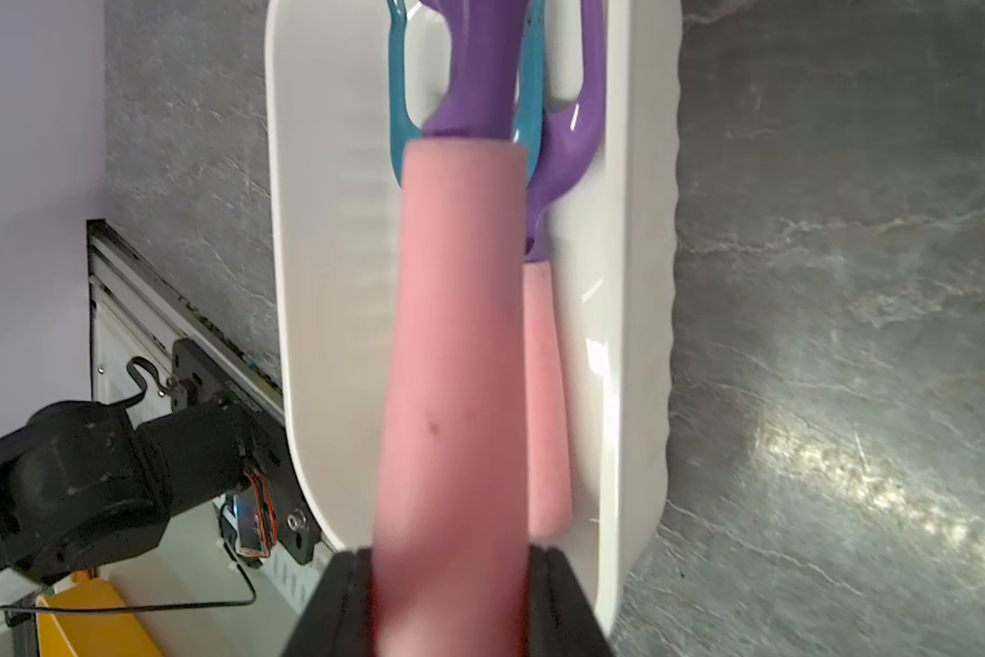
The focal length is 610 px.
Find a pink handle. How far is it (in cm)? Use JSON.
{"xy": [454, 465], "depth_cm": 7.1}
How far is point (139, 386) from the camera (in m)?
0.545
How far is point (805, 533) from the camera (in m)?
0.194
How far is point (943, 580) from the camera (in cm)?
17.1
